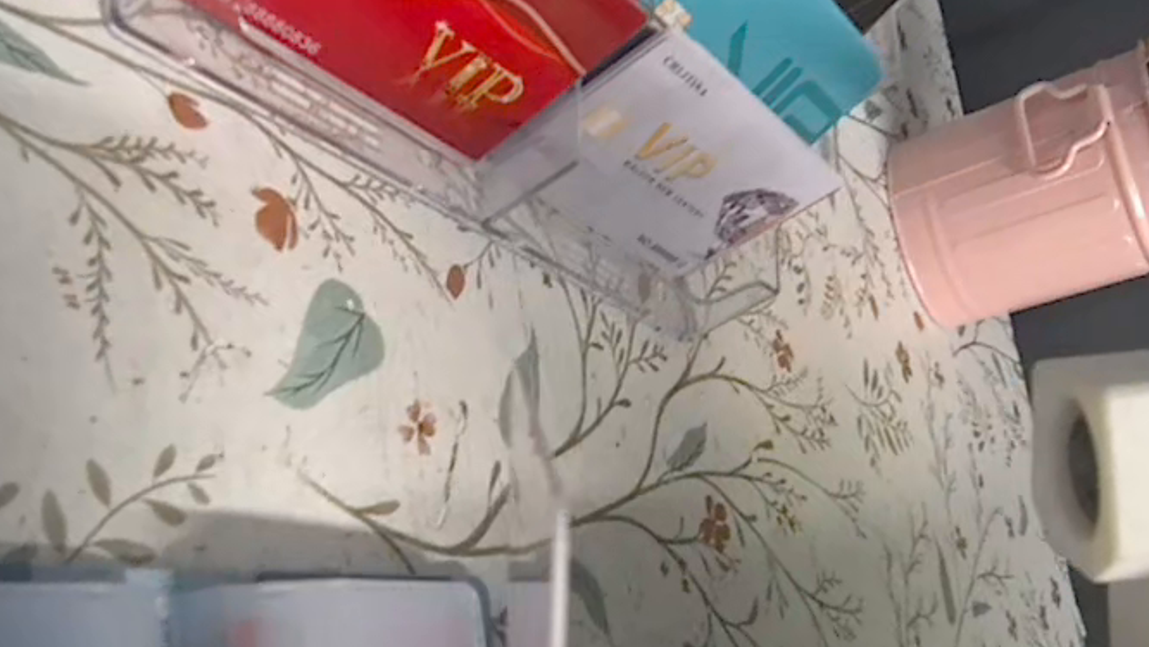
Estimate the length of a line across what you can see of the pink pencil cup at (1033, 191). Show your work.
Actual size ≈ 8.6 cm
Edge pixels: (1005, 102), (1067, 295)
Apparent size = √((1067 − 1005)² + (295 − 102)²) = 203 px
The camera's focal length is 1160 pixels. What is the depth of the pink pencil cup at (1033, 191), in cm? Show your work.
Distance = focal length × actual size / apparent size = 1160 × 8.6 / 203 = 49.1 cm
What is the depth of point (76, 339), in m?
0.182
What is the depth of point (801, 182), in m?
0.317
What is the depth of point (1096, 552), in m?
0.187
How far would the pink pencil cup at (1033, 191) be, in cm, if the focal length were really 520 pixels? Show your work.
Distance = focal length × actual size / apparent size = 520 × 8.6 / 203 = 22.0 cm
